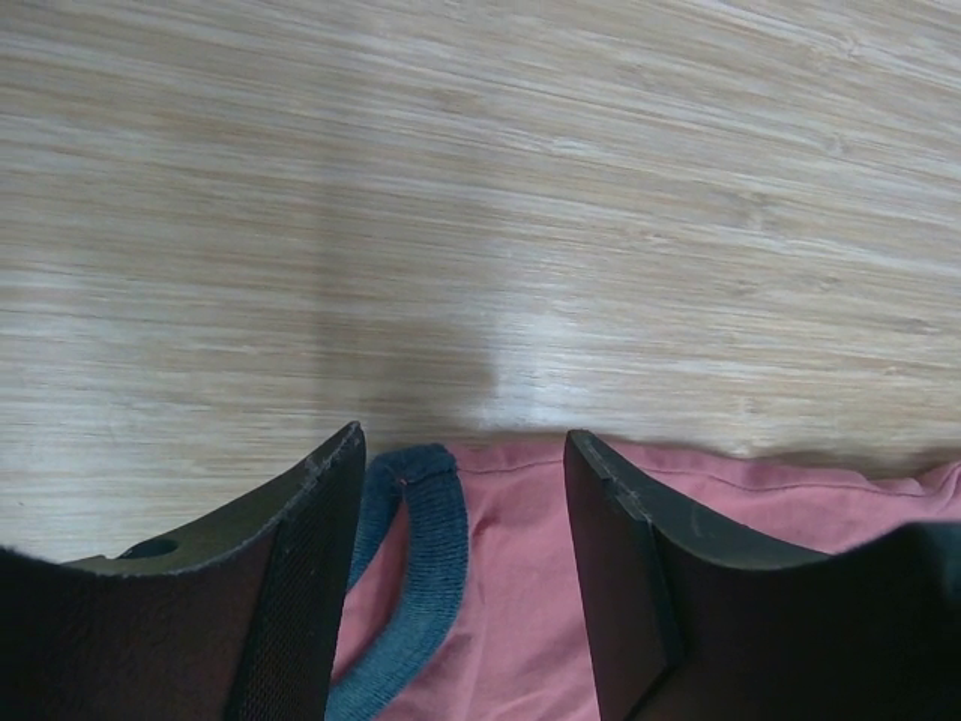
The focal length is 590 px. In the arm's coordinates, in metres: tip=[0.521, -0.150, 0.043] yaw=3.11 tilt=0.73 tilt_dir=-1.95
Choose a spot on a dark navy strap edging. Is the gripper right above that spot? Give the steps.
Dark navy strap edging: pixel (418, 473)
Where the gripper would land: (444, 409)
Error right in the image ~ -0.012 m
Error up in the image ~ -0.011 m
Image right, in the arm's axes = (cos(yaw), sin(yaw)) = (cos(3.11), sin(3.11)) = (-1.000, 0.032)
Image up, in the arm's axes = (-sin(yaw), cos(yaw)) = (-0.032, -1.000)
Move = error right * image right + error up * image up = -0.012 * (-1.000, 0.032) + (-0.011) * (-0.032, -1.000) = (0.012, 0.011) m
New position = tip + move = (0.521, -0.150) + (0.012, 0.011) = (0.533, -0.139) m
Length of the move = sqrt(0.012**2 + 0.011**2) = 0.016 m
Lined up (within 0.02 m)? 0.016 < 0.02, so yes
